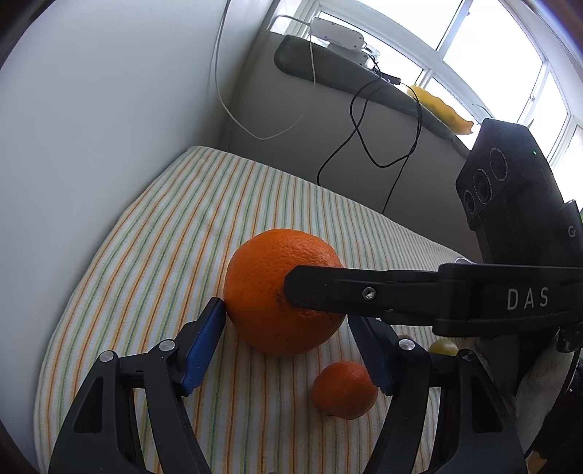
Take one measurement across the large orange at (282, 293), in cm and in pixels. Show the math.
Real span ≈ 6.9 cm
Opposite edges: (281, 228), (284, 356)
Apparent span = sqrt((284 - 281)^2 + (356 - 228)^2) = 128 px
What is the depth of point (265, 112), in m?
0.391
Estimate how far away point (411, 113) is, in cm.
35.8
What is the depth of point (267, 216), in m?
0.208
